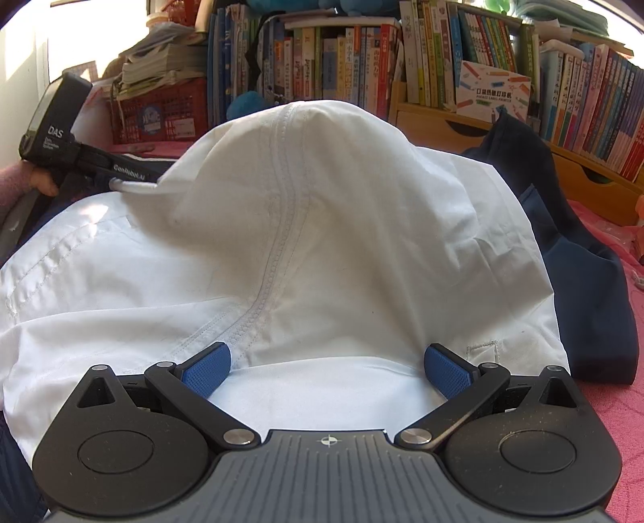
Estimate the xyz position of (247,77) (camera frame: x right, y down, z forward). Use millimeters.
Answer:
(-149, -368, 450)

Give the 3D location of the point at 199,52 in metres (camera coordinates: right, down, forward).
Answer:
(-0.261, -0.454, 0.436)

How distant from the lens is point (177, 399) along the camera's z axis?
0.07 meters

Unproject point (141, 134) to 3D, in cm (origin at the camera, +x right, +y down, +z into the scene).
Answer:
(-45.7, -34.9, 56.8)

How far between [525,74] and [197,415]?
1.916 ft

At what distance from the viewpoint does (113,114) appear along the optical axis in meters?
0.51

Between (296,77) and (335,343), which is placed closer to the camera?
(335,343)

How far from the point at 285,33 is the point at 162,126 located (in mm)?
338

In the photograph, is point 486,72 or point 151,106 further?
point 151,106

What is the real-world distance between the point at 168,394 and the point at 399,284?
0.337 ft

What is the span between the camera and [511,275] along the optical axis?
0.409 ft

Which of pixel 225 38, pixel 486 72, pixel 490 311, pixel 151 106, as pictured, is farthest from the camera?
pixel 151 106

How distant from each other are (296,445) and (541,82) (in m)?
0.56

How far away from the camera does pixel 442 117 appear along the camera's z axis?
0.39 metres

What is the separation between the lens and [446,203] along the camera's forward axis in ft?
0.43

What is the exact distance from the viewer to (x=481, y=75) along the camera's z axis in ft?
1.08

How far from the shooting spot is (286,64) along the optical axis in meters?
0.44

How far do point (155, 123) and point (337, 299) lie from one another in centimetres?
67.0

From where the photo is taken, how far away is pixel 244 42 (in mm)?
410

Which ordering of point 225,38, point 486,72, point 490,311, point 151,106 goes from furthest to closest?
point 151,106 → point 225,38 → point 486,72 → point 490,311

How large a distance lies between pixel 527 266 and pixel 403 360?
2.99 inches

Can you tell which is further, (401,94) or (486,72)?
(401,94)

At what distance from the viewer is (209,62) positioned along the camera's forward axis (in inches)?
16.89
